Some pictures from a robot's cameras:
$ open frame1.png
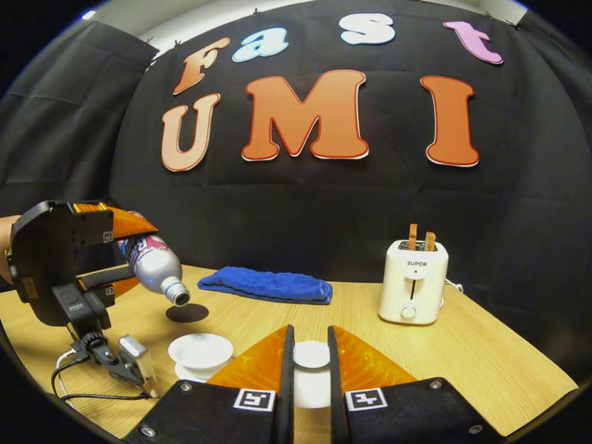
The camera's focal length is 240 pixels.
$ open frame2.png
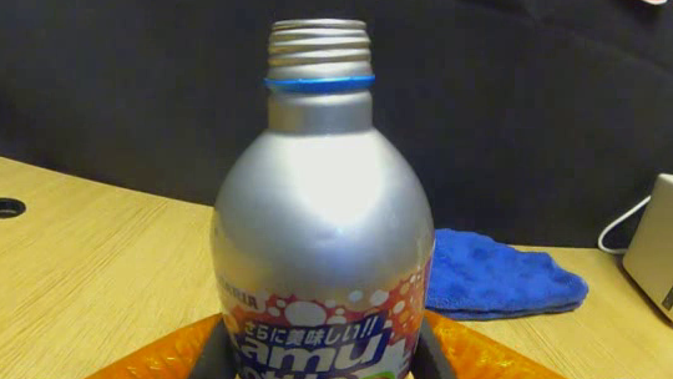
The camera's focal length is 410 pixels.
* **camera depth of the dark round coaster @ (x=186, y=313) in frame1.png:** 43.1 centimetres
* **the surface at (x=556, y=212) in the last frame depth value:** 45.4 centimetres
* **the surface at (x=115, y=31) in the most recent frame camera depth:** 33.4 centimetres
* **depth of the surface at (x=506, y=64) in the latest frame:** 35.9 centimetres
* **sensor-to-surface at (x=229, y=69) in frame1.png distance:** 68.2 centimetres
